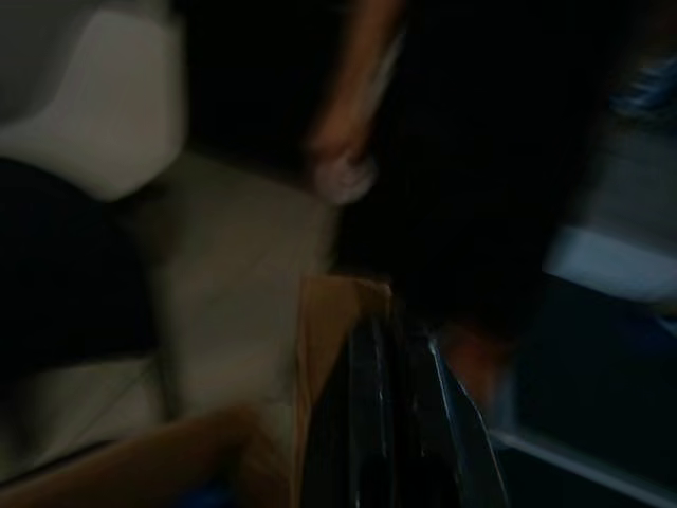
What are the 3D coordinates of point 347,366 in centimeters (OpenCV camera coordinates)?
(0.0, 2.0, 8.1)

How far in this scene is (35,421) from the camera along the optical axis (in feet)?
2.678

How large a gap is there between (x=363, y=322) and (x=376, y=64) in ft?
1.960

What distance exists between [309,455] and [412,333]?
32 millimetres

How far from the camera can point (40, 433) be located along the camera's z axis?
0.815 metres

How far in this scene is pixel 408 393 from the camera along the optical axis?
0.246 feet

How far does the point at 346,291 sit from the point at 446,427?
4.8cm

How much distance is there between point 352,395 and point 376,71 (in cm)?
61.9

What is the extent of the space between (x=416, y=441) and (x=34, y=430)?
0.999 metres

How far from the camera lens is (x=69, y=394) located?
846 mm

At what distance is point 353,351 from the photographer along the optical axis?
0.084 m

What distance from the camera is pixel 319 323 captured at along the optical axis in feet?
0.360

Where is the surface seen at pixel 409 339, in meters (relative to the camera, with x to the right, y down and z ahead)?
(0.013, 0.016, 0.087)

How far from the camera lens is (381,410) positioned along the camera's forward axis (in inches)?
2.84

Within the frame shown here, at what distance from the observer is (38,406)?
2.698ft

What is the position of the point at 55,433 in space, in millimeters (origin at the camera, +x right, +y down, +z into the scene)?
(-553, 334, 822)

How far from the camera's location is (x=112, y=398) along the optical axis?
0.884m
